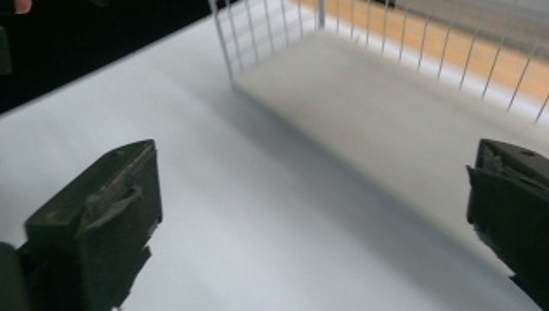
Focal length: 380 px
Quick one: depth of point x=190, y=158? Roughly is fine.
Its depth is about 39 centimetres.
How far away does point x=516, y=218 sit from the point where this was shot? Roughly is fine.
8 centimetres from the camera.
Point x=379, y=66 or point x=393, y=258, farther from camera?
Point x=379, y=66 is farther.
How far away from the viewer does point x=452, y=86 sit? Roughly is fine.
It's 39 centimetres away.
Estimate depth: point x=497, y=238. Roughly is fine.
8 centimetres.
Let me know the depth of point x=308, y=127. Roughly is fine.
Roughly 38 centimetres from the viewpoint.
